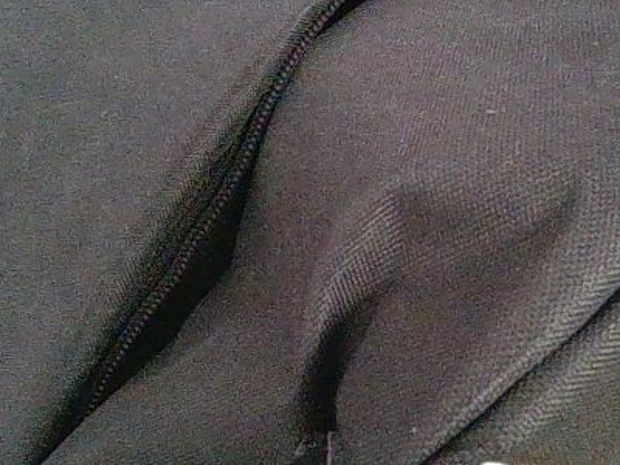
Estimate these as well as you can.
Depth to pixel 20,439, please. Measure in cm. About 17.2 cm from the camera.
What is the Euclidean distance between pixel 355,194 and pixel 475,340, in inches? approx 1.5 in
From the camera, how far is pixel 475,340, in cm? 8.6 cm.
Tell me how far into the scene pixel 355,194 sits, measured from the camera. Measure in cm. Close to 11.4 cm.
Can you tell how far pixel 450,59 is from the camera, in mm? Maybe 125 mm.
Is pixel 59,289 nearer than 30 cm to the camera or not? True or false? true
